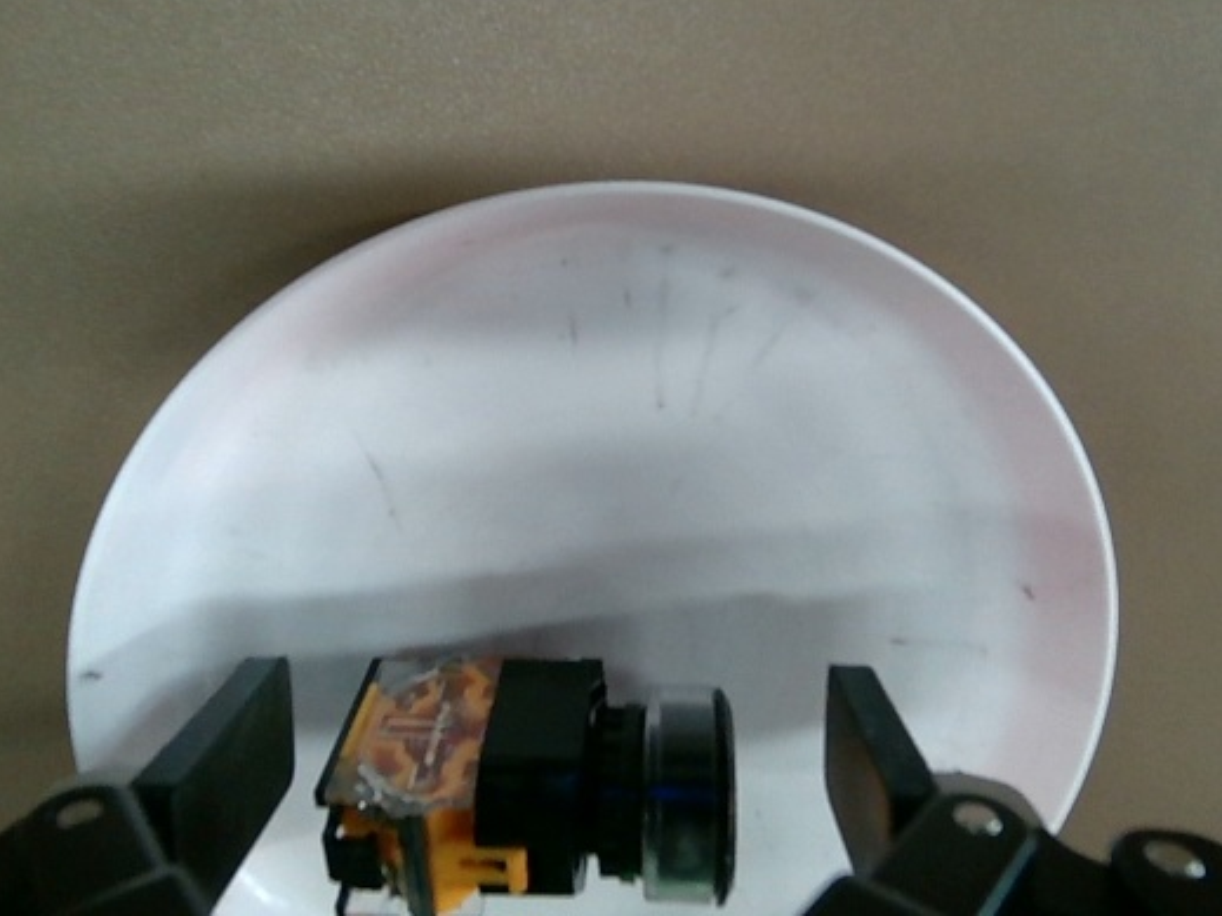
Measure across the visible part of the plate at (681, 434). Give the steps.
True size ≈ 17.4 cm
Opposite edges: (88, 549), (1110, 549)
Size in the image = 1110 - 88 = 1022 px
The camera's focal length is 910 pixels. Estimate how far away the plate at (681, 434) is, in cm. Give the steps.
Depth = focal length · true size / size in the image = 910 · 17.4 / 1022 = 15.5 cm
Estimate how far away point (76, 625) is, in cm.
14.5
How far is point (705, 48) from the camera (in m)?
0.153
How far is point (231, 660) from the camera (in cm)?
16.6
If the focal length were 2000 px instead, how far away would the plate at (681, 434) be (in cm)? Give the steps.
Depth = focal length · true size / size in the image = 2000 · 17.4 / 1022 = 34.1 cm
